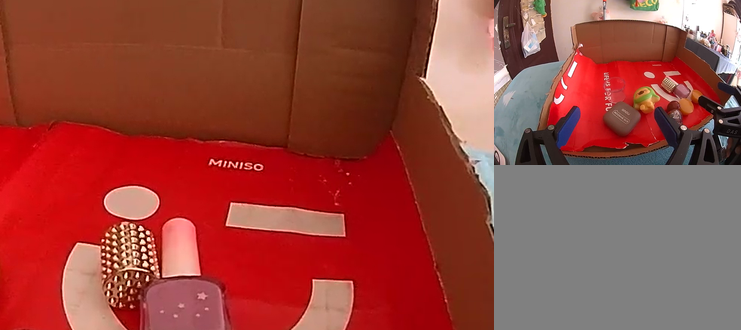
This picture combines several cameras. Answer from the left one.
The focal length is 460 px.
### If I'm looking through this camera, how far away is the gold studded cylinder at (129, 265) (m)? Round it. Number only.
0.19

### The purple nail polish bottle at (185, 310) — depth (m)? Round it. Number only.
0.17

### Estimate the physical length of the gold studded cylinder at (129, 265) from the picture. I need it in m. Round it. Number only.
0.04

